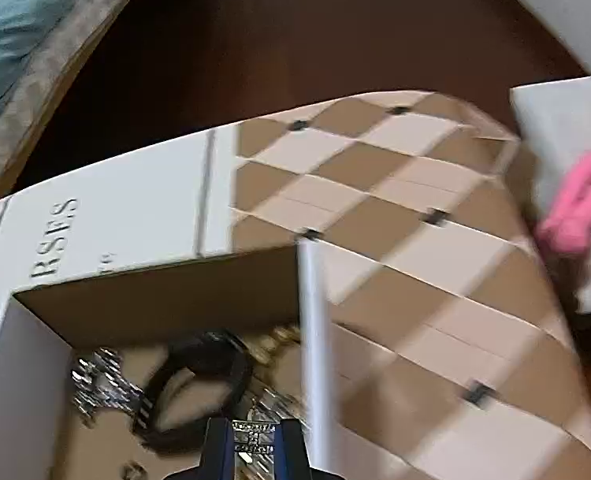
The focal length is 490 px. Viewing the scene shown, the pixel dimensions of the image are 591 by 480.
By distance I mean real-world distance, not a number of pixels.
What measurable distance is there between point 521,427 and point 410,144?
21.5 cm

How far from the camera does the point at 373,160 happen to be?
34.6 centimetres

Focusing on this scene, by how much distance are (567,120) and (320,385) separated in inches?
27.70

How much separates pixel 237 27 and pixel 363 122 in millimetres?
1400

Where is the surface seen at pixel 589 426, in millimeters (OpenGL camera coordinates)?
(149, -86, -197)

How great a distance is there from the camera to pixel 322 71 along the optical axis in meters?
1.28

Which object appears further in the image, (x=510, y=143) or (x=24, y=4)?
(x=24, y=4)

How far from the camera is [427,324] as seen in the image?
0.26 meters

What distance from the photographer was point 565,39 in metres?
1.03

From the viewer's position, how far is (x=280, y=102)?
1219 mm

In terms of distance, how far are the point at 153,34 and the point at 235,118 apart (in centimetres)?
83.6

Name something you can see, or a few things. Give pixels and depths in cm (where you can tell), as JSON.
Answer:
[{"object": "gold chain", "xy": [279, 337]}, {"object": "box wall", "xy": [317, 357], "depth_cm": 17.9}]

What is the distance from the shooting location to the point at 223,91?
1.32 m

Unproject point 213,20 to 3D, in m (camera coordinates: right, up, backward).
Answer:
(-0.287, 0.839, -1.690)

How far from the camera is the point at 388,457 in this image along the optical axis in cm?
21.3

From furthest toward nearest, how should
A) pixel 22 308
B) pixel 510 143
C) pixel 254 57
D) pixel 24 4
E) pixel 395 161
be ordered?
pixel 254 57 > pixel 24 4 > pixel 510 143 > pixel 395 161 > pixel 22 308

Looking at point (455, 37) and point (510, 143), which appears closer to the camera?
point (510, 143)

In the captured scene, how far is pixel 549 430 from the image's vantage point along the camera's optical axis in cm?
19.9
